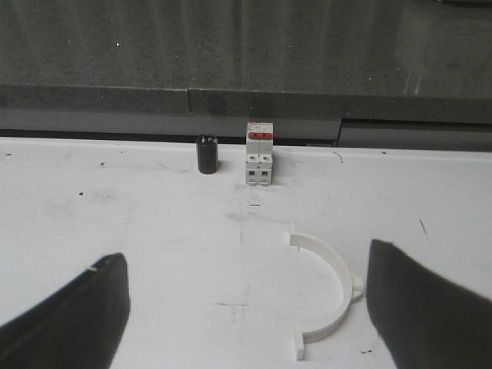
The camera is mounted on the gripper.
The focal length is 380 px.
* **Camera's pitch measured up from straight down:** 48°
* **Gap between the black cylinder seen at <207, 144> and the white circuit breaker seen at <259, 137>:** 0.042 m
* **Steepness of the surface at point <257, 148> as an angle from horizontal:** 86°
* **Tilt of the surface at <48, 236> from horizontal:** 0°
